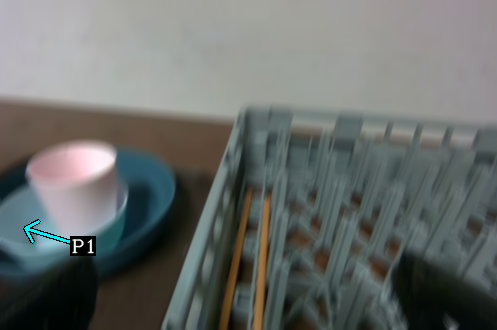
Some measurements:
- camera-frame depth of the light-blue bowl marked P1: 29.5 centimetres
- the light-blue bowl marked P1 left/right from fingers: left by 21.2 centimetres
